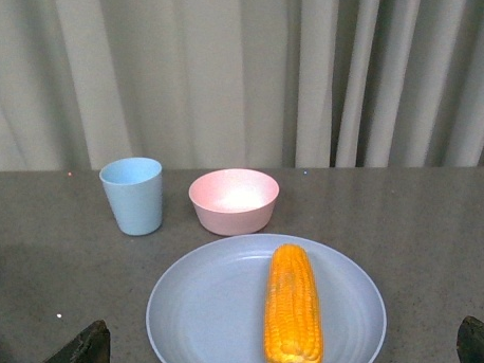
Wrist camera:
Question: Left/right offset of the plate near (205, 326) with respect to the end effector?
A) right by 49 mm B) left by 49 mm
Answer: B) left by 49 mm

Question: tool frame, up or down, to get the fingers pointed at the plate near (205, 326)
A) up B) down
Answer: B) down

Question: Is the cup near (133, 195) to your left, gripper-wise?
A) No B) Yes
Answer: B) Yes

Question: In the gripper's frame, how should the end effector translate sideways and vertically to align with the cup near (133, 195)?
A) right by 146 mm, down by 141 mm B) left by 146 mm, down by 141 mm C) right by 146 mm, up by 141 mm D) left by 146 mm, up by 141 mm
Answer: B) left by 146 mm, down by 141 mm

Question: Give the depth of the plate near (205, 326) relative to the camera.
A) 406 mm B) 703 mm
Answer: A) 406 mm

